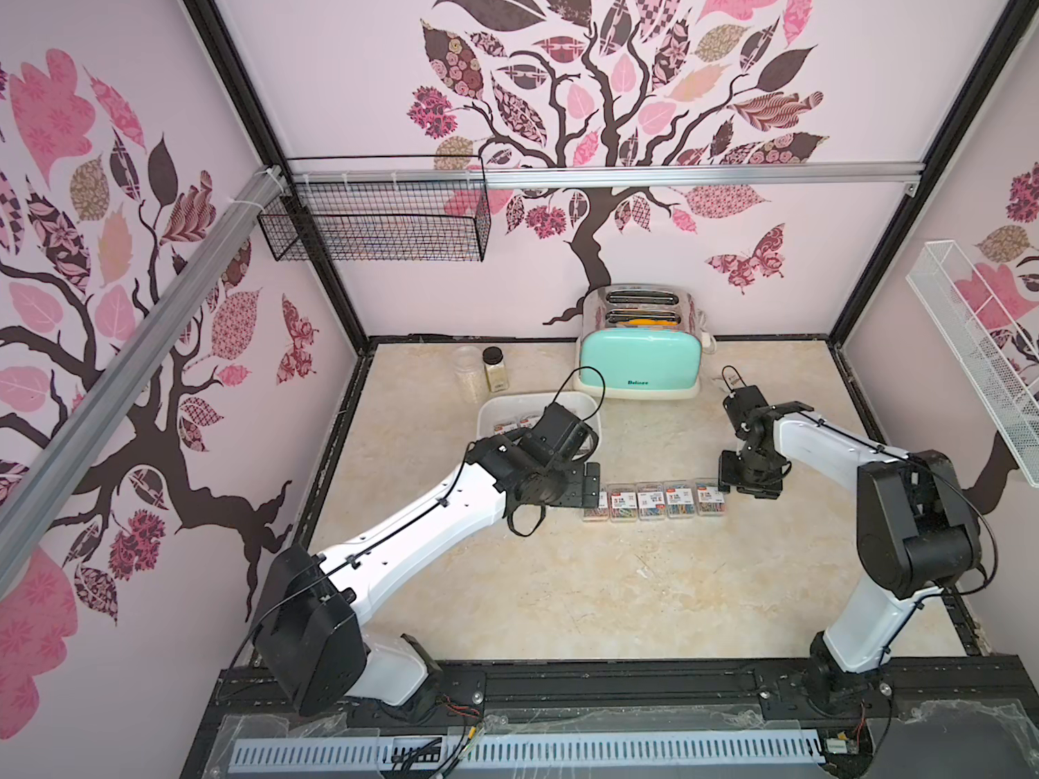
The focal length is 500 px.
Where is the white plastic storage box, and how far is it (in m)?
(493, 417), 1.024 m
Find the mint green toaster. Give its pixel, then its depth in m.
(642, 341), 0.993 m
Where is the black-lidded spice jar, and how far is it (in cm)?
(498, 377), 109.2 cm
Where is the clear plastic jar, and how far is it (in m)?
(470, 373), 1.048 m
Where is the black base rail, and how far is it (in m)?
(970, 716), 0.736 m
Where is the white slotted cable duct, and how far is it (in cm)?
(665, 746), 71.8 cm
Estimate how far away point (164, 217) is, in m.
0.68
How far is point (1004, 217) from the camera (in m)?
0.79
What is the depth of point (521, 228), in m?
1.06
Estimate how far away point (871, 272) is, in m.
1.10
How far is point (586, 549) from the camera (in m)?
0.91
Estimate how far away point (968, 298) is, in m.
0.87
